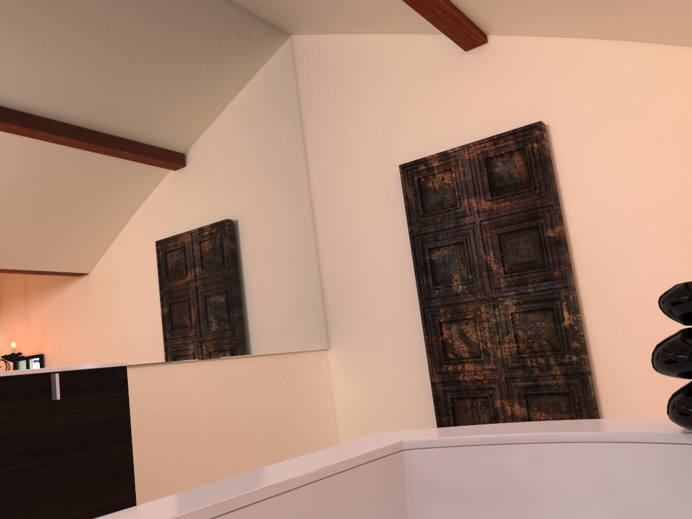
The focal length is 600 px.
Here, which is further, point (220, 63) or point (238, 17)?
point (238, 17)

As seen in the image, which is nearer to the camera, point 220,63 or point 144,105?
point 144,105

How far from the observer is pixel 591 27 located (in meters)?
2.18

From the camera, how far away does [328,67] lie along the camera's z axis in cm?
305

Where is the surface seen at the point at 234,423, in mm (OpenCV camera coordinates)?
(-445, 557, 2382)

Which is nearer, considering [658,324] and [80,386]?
[80,386]

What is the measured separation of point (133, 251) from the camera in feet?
6.99

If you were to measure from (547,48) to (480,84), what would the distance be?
292mm

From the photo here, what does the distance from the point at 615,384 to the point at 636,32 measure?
1252mm

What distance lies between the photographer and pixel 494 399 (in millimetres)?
2378

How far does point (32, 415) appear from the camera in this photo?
1.40m

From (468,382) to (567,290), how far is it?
21.3 inches

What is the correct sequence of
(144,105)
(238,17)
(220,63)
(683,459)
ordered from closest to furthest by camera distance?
(683,459) < (144,105) < (220,63) < (238,17)

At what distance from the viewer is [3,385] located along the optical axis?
1.36 meters

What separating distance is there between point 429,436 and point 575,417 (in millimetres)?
1367

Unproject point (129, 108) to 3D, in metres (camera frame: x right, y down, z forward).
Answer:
(-0.81, -0.66, 2.25)

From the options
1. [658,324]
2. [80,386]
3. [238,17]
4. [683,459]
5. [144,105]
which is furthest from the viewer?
[238,17]

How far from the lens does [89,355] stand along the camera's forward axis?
193 cm

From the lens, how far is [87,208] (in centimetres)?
202

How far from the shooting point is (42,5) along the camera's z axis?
2059mm

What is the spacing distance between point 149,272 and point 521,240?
4.60 feet

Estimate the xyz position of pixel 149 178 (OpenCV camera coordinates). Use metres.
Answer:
(-0.74, -0.40, 2.25)

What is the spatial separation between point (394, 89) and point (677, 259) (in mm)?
1435
